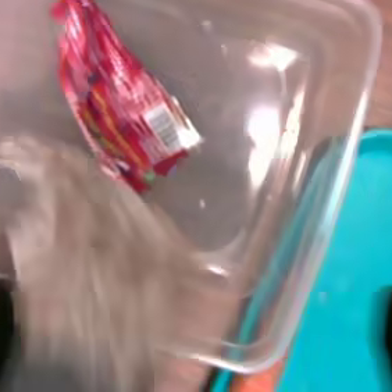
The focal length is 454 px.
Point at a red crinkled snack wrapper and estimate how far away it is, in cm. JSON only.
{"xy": [117, 93], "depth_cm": 27.3}
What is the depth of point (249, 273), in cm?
30.7
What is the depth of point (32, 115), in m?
0.311
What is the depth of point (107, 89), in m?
0.273
